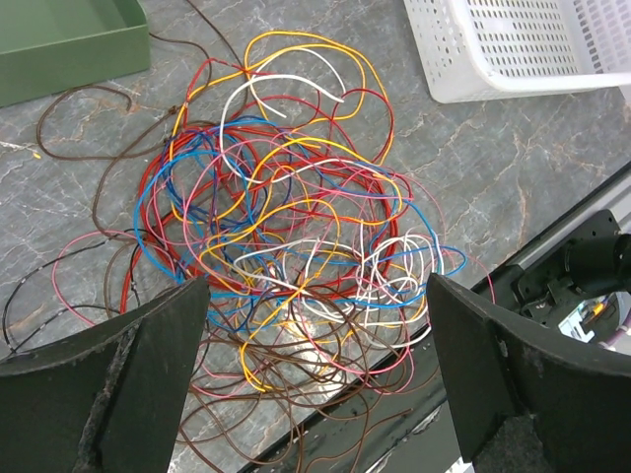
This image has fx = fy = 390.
Q: Should a person facing the camera turn left to look at the white basket @ x=474, y=48?
A: yes
Q: If the frame stays fixed, which way must the picture move to put the green tray @ x=60, y=44 in the centre, left or right?
A: right
